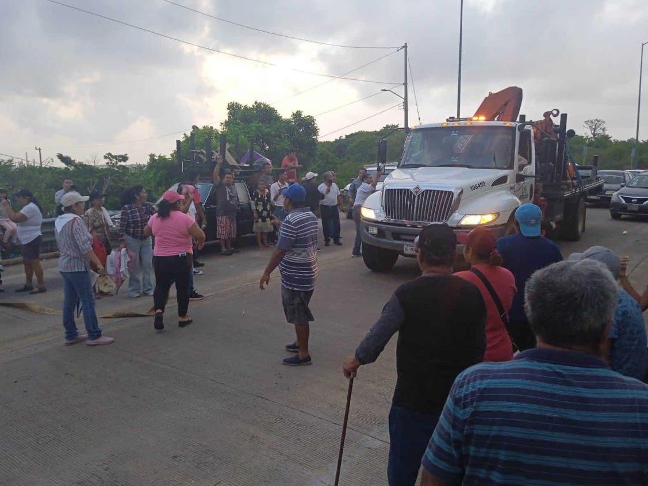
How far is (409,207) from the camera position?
8797 millimetres

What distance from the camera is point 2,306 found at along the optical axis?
8039 mm

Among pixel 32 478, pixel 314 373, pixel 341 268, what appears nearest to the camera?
pixel 32 478

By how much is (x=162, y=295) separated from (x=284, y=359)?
199 centimetres

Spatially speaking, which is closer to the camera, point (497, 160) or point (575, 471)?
point (575, 471)

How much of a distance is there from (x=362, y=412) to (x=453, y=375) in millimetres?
1892

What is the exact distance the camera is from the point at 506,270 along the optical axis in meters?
3.61

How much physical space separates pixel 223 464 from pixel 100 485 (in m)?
0.78

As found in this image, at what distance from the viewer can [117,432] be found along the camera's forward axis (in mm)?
4180

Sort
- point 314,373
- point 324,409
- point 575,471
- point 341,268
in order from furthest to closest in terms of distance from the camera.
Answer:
point 341,268, point 314,373, point 324,409, point 575,471

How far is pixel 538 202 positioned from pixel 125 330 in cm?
789

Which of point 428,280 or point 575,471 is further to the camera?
point 428,280

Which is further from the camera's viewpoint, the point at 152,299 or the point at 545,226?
the point at 545,226

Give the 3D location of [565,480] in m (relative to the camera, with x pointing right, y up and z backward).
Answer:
(0.66, -0.65, -1.51)

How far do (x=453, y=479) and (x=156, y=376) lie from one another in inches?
163

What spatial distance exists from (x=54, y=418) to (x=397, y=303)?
3.24 metres

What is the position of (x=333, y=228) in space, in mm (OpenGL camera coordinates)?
(235, 360, -13328)

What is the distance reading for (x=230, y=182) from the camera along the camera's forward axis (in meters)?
12.0

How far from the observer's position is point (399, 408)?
2.77 metres

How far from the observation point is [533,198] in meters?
10.4

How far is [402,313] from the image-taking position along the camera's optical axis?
9.04ft

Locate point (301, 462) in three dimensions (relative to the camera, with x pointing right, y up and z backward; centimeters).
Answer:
(-16, -148, -375)

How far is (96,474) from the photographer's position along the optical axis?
3629mm
